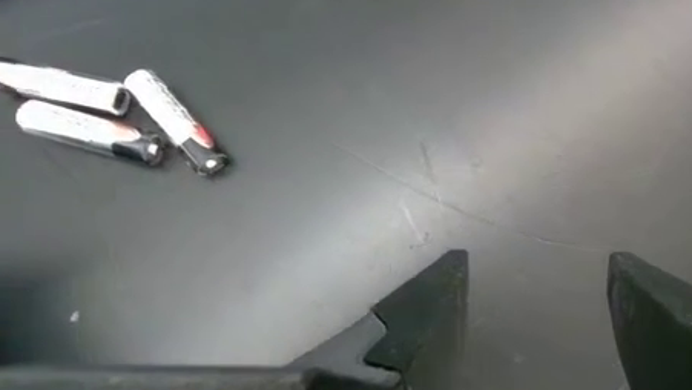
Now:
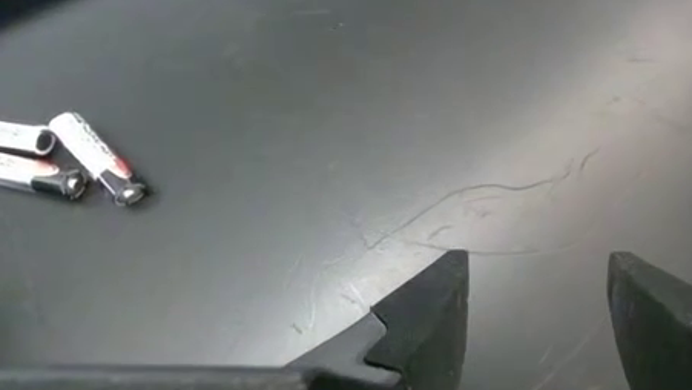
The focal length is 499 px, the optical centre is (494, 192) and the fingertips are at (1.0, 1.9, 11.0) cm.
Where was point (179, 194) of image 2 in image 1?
[257, 162]
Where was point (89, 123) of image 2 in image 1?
[166, 83]
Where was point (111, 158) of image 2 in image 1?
[191, 124]
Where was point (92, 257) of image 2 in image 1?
[174, 227]
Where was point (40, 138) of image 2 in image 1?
[117, 97]
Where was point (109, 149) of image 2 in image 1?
[189, 114]
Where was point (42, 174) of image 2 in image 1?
[123, 138]
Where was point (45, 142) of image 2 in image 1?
[120, 100]
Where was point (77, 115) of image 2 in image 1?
[153, 73]
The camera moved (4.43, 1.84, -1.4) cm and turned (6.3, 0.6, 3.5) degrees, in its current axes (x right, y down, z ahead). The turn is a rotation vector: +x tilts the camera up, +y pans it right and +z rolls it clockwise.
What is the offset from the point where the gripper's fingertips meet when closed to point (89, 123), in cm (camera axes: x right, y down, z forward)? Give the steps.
In image 1: (166, 83)
Lens distortion: small
Corrected for the turn = (166, 83) rotated by (-6.3, -0.6, -3.5) degrees = (159, 159)
Disparity in x = 159 - 89 = 70 px
Pixels from centre = 159 - 494 = -335 px
Depth = (focal length · move right - pixels from centre · move ahead) / disparity = (499 · 4.43 - (-335) · (-1.4)) / 70 = (2210.57 - 469) / 70 = 1741.57 / 70 = 24.9 cm
Right of the camera ≈ -20.5 cm
Down from the camera ≈ -3.5 cm
From the fingertips = (right, down, depth) - fingertips = (-20.5, -3.5, 24.9) - (1.0, 1.9, 11.0) = (-21.5, -5.4, 13.9) cm
Between the fingers? no
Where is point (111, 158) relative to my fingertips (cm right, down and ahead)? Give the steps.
In image 1: (191, 124)
Lens distortion: small
Corrected for the turn = (191, 124) rotated by (-6.3, -0.6, -3.5) degrees = (184, 198)
Disparity in x = 184 - 111 = 73 px
Pixels from centre = 184 - 494 = -310 px
Depth = (focal length · move right - pixels from centre · move ahead) / disparity = (499 · 4.43 - (-310) · (-1.4)) / 73 = (2210.57 - 434) / 73 = 1776.57 / 73 = 24.3 cm
Right of the camera ≈ -18.9 cm
Down from the camera ≈ -1.7 cm
From the fingertips = (right, down, depth) - fingertips = (-18.9, -1.7, 24.3) - (1.0, 1.9, 11.0) = (-19.9, -3.6, 13.3) cm
Between the fingers? no
